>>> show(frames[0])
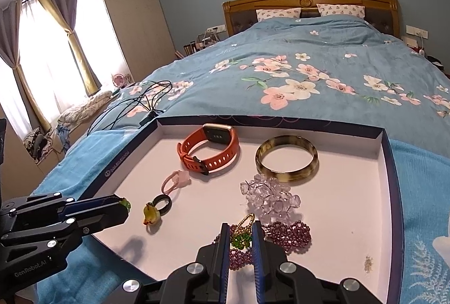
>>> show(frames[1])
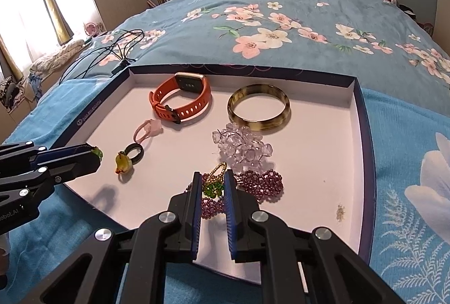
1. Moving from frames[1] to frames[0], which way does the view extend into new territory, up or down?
up
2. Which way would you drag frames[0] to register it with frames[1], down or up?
up
